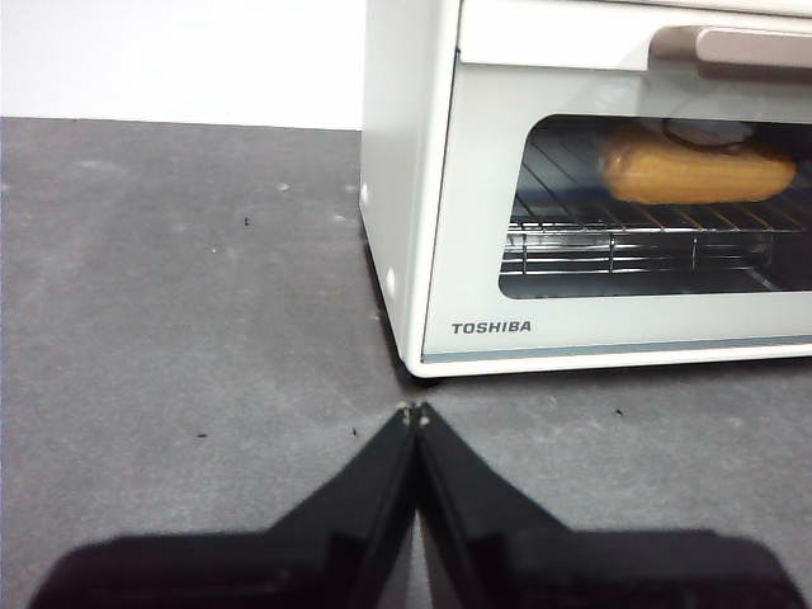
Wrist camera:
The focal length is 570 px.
**Question:** What left-right and up-down translation of the end effector aligns it with the oven handle @ (740,51), leaving depth alone? Give it in millimetres.
**Answer:** 109 millimetres right, 83 millimetres up

